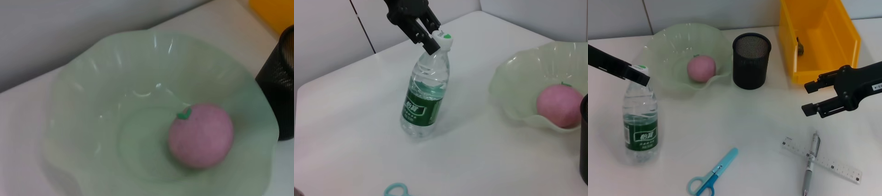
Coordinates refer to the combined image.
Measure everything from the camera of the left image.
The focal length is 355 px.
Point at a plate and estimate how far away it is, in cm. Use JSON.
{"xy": [88, 107], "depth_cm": 35.8}
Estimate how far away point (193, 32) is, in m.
0.472
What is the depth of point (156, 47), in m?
0.385
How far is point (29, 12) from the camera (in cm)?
34.1
